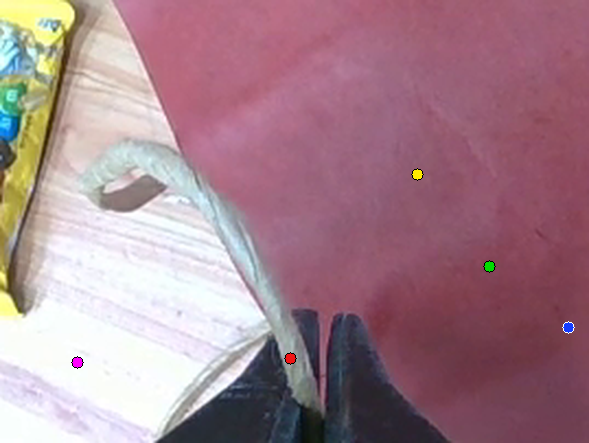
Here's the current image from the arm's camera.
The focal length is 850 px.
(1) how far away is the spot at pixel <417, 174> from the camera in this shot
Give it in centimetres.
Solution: 16.4 centimeters
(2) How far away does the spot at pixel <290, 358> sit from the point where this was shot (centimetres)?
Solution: 11.6 centimeters
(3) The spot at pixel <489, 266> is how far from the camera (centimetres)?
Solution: 16.0 centimeters
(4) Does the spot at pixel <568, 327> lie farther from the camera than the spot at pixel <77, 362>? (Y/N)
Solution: N
